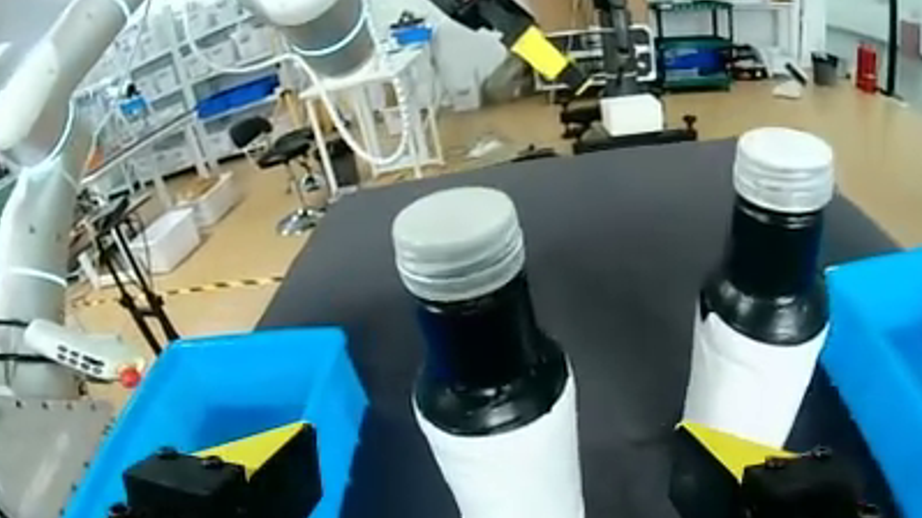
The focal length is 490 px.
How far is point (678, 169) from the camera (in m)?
0.622
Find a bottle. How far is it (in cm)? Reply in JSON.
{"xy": [493, 389], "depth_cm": 15.7}
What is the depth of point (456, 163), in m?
2.959
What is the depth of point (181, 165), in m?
3.804
